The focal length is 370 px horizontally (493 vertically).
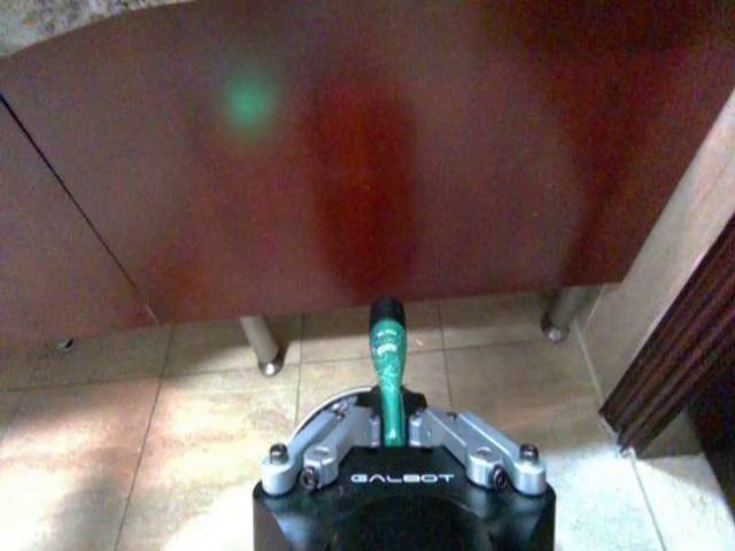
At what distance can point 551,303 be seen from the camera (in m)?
0.781

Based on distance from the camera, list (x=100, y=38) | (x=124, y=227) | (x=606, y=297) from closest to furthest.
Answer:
(x=100, y=38) < (x=124, y=227) < (x=606, y=297)

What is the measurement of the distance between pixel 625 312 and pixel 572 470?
231mm

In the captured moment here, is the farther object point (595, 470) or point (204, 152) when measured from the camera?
point (595, 470)

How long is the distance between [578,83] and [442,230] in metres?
0.209

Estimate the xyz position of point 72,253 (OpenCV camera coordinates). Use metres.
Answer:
(-0.421, -0.032, 0.528)

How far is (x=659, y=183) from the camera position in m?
0.508

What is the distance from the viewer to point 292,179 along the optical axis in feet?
1.550

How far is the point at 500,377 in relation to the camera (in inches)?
30.51

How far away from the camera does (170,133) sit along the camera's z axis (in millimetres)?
427

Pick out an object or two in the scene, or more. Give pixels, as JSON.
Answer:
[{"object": "green-and-black tube", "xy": [387, 351]}]

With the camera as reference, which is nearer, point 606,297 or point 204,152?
point 204,152

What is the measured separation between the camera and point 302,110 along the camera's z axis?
1.369 feet

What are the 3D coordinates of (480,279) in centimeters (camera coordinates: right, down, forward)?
(18.0, -0.5, 60.7)

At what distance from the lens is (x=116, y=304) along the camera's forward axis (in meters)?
0.600

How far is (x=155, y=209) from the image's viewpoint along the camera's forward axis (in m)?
0.490

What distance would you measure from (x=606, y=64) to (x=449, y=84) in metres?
0.171

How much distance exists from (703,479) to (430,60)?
0.722m
